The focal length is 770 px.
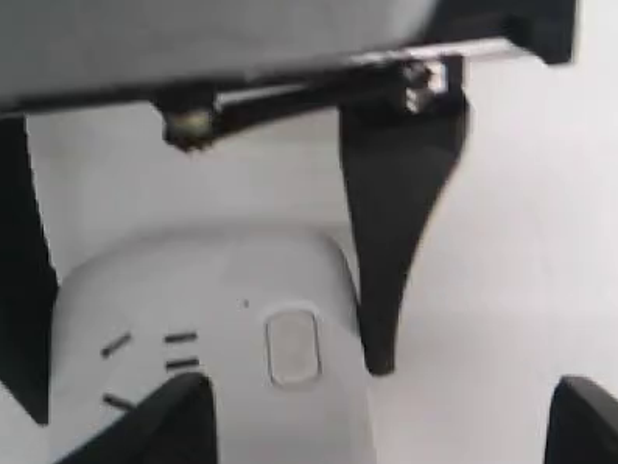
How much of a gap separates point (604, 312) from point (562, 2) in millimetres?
95

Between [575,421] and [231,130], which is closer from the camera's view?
[575,421]

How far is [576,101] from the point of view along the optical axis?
22.8cm

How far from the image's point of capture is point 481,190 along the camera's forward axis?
21.9cm

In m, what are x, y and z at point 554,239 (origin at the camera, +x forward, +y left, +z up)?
(0.212, -0.069, -0.002)

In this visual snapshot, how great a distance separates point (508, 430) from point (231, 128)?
11.1cm

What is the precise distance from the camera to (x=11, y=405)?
0.205 m

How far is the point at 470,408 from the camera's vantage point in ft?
0.640

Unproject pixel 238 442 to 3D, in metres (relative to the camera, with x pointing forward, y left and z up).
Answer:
(0.171, 0.015, -0.047)

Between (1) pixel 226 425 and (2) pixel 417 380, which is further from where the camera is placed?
(2) pixel 417 380

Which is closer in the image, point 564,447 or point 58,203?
point 564,447

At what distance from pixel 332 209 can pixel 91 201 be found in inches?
2.72

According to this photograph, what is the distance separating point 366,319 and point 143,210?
8.3cm

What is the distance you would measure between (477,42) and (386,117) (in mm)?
26

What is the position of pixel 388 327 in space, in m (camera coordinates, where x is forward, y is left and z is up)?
(0.175, -0.018, -0.022)

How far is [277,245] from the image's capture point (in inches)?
7.42

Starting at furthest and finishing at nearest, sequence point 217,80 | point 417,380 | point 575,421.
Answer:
point 417,380
point 217,80
point 575,421

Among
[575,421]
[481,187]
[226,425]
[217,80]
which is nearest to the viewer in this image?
[575,421]

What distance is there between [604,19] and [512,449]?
137 millimetres

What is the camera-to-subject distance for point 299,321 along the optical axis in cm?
18.1

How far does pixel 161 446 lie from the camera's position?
0.095 meters

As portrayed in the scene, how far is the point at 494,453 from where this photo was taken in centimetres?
19.0

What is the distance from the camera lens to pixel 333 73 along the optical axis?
0.141 meters
